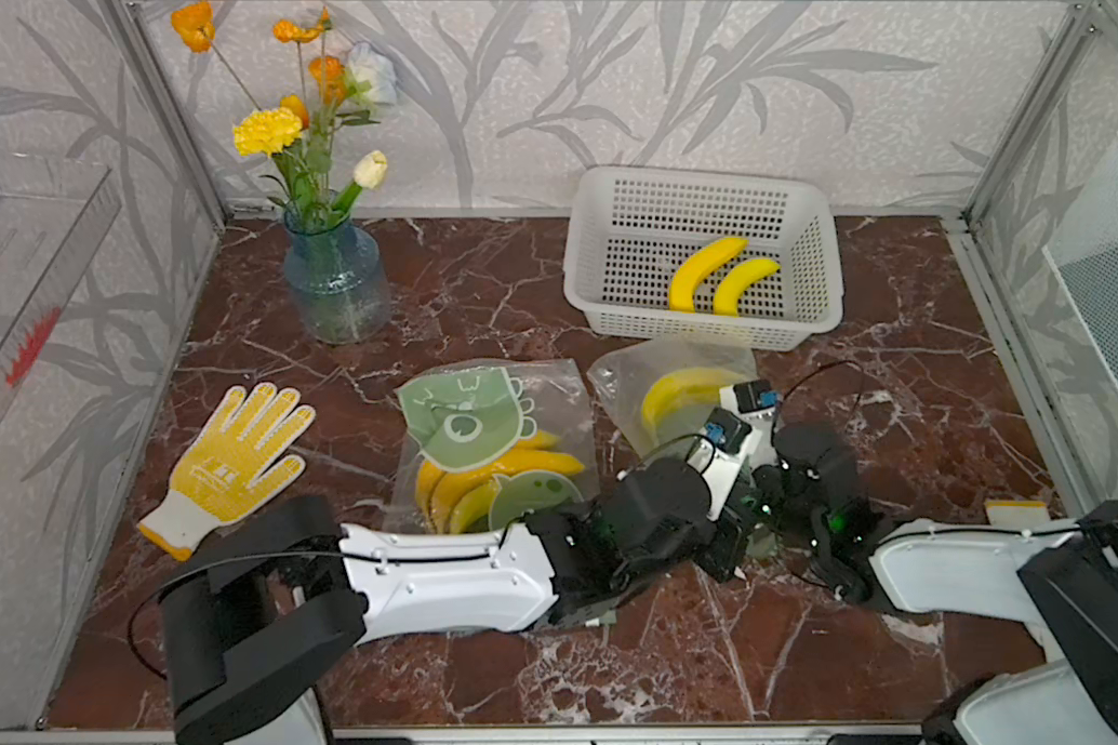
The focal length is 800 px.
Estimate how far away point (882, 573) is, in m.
0.650
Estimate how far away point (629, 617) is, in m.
0.855
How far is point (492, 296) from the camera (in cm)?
113.7
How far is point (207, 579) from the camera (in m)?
0.472
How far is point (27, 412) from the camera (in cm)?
84.9
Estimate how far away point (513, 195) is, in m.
1.251
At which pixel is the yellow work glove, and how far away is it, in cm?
(240, 461), 95.8 cm
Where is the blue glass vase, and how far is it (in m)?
(335, 280), 1.002 m
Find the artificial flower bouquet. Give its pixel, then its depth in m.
(297, 135), 0.881 m
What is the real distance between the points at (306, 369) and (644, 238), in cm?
51.4
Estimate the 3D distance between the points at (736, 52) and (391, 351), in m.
0.617
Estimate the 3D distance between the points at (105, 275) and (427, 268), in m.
0.411
